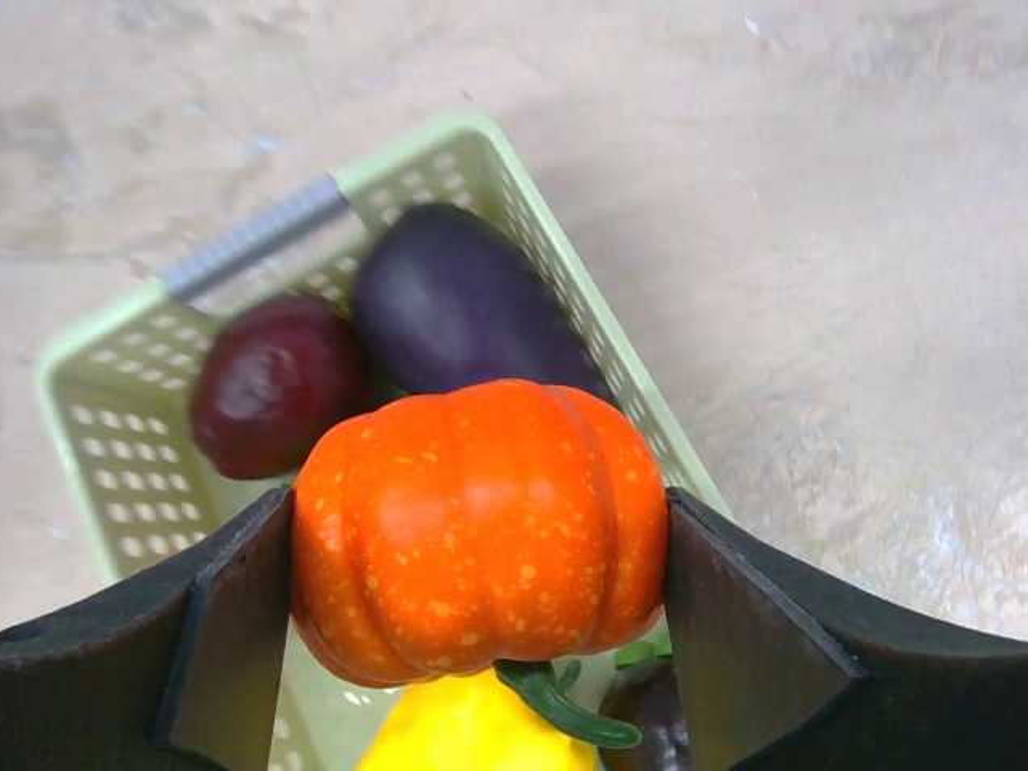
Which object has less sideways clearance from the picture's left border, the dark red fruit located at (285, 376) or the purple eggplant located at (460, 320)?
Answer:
The dark red fruit.
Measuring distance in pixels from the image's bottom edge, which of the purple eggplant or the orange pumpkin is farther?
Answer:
The purple eggplant.
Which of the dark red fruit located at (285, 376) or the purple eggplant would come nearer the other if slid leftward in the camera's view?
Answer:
The purple eggplant.
